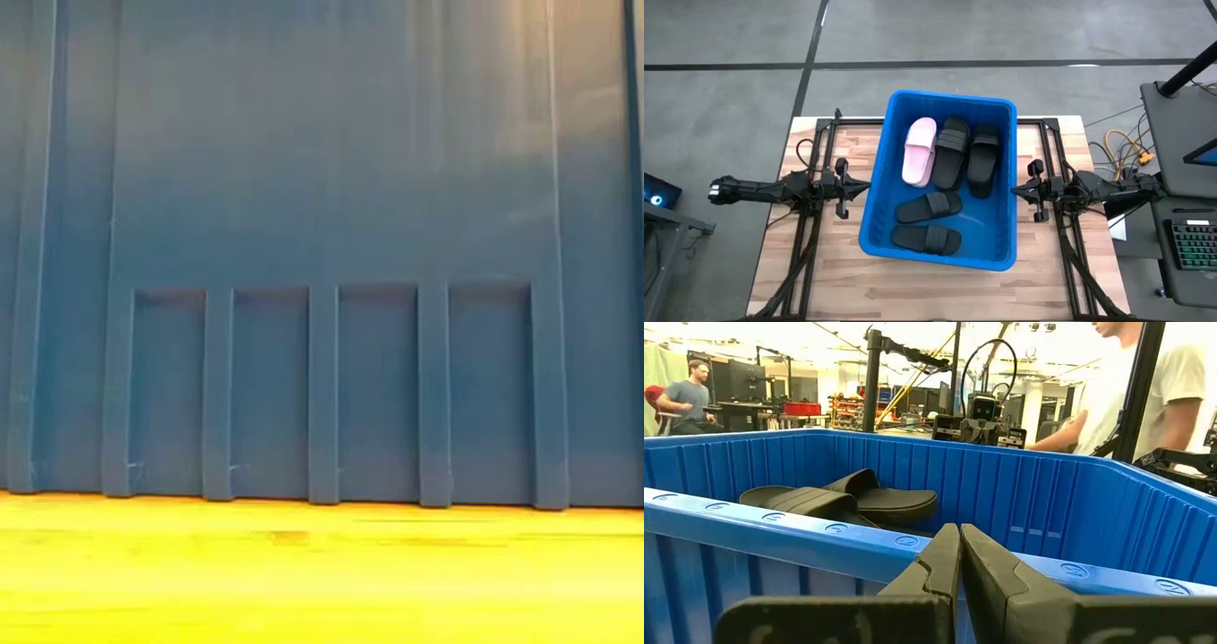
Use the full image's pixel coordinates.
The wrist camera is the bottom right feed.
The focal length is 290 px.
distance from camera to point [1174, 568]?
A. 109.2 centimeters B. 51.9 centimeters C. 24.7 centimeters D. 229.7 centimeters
C
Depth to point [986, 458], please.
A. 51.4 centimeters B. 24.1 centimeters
A
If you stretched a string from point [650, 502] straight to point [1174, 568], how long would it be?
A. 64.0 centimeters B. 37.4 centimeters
B
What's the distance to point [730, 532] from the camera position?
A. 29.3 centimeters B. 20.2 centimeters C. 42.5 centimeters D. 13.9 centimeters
D
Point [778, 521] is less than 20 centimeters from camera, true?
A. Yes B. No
A
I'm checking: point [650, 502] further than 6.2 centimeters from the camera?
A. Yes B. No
A
